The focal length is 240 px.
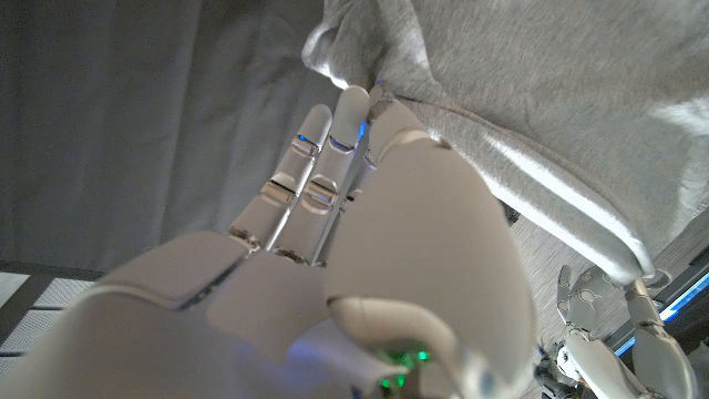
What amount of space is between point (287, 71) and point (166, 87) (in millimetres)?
242

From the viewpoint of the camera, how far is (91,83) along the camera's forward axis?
1.517ft

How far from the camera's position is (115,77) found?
468 mm

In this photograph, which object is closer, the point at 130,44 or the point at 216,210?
the point at 130,44

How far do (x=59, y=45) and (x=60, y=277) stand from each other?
485 mm

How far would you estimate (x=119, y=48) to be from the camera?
451 mm

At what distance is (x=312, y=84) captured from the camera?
563mm

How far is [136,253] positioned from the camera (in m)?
0.616

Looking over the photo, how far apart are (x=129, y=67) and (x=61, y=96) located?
5.19 inches

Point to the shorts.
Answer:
(532,100)

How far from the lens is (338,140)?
0.125m

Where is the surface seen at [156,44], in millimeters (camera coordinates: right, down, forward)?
(-365, -280, 463)

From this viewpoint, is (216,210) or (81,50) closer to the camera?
(81,50)

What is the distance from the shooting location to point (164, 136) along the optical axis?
530 millimetres

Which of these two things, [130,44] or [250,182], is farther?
[250,182]

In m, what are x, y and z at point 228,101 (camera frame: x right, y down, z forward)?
(-0.263, -0.209, 0.533)

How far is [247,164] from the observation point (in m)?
0.599

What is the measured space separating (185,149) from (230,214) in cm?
17.5
